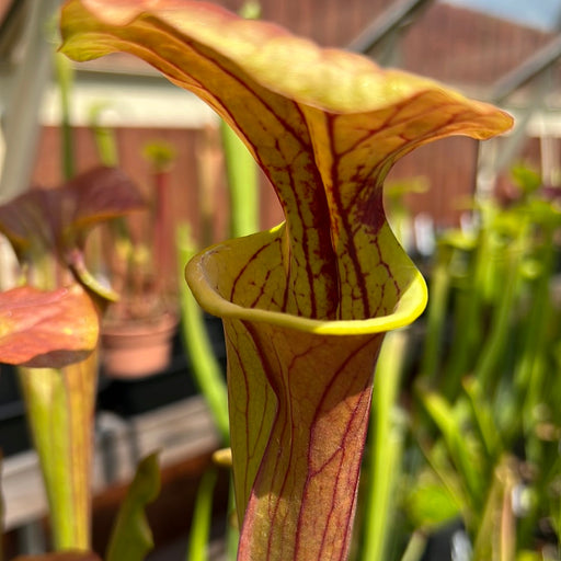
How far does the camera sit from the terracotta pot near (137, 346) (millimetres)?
1276 millimetres

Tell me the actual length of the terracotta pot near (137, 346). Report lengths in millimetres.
125 millimetres

